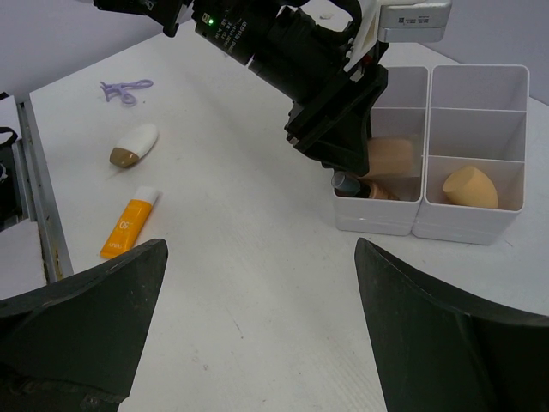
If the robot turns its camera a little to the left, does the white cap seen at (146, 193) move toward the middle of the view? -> yes
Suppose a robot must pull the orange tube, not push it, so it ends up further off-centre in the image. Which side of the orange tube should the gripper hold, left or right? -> left
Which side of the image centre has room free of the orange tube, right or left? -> right
